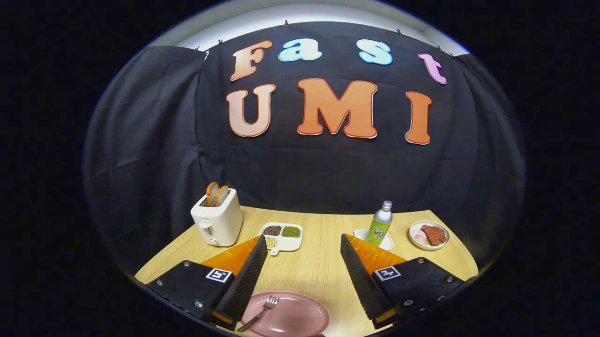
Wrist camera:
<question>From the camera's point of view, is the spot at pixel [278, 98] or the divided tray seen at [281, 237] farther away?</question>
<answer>The spot at pixel [278, 98]</answer>
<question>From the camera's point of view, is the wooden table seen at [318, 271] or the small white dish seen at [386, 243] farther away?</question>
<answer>The small white dish</answer>
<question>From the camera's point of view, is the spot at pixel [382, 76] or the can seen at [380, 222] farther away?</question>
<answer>The spot at pixel [382, 76]</answer>
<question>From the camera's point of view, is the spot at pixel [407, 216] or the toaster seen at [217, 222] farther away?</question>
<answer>The spot at pixel [407, 216]</answer>
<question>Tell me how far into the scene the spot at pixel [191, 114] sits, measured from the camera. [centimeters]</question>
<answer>Roughly 68 cm</answer>
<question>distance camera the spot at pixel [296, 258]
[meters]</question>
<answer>Roughly 0.41 m</answer>
